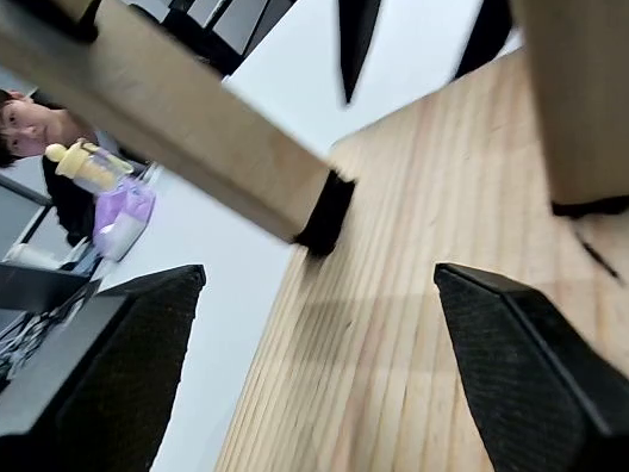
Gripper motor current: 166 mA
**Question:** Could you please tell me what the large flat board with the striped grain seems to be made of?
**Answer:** Light-coloured wood

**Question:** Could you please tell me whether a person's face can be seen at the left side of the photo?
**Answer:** Yes, a person's face is visible at the left side.

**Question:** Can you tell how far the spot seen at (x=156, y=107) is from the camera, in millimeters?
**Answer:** 139 mm.

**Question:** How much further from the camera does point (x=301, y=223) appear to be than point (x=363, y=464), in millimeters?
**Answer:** 58 mm.

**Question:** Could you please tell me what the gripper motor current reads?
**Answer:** 166 mA

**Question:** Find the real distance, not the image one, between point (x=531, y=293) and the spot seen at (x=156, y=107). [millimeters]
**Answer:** 137 mm.

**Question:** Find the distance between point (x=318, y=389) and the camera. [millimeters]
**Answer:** 138 mm.

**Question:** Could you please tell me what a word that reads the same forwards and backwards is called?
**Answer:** It is called a palindrome.

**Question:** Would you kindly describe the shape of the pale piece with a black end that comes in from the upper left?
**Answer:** It is a long, straight bar with flat sides.

